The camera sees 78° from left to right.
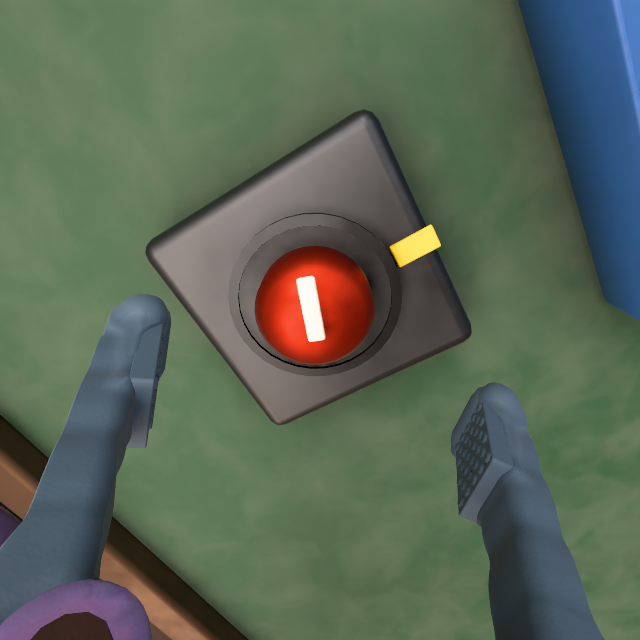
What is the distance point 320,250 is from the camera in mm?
177

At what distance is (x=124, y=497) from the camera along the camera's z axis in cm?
30.1

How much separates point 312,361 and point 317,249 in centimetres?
5.2

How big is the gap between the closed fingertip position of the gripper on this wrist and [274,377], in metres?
0.09

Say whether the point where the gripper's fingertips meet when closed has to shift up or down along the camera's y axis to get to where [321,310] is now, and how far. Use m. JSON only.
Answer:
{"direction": "up", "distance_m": 0.023}

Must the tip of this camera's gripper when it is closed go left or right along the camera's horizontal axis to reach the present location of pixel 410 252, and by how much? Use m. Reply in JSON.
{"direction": "right", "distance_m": 0.043}

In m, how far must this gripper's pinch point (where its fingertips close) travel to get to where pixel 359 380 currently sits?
0.09

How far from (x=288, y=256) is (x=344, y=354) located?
0.05 m

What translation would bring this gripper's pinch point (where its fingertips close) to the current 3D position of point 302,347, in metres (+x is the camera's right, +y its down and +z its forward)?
(-0.008, -0.006, 0.045)

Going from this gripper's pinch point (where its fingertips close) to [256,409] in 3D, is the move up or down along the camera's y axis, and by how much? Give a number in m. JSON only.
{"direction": "down", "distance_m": 0.042}

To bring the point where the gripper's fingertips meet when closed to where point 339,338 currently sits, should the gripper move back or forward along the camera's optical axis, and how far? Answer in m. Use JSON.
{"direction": "forward", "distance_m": 0.043}

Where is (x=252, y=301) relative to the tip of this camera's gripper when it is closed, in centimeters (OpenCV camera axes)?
(-3.4, -2.8, 6.2)

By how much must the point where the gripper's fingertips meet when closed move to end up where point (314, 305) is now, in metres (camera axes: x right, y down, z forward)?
(-0.003, -0.025, 0.031)

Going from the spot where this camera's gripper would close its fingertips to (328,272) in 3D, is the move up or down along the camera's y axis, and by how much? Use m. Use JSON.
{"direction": "up", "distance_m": 0.039}

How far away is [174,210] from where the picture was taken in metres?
0.21

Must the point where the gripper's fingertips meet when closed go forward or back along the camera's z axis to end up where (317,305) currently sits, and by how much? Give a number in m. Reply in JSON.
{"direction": "forward", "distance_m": 0.031}

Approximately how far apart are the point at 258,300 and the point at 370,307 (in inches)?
2.01

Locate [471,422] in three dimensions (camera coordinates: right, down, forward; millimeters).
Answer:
(50, 34, 129)

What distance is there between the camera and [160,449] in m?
0.28

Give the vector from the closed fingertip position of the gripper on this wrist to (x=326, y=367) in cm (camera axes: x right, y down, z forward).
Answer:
(0.3, 0.7, 7.6)
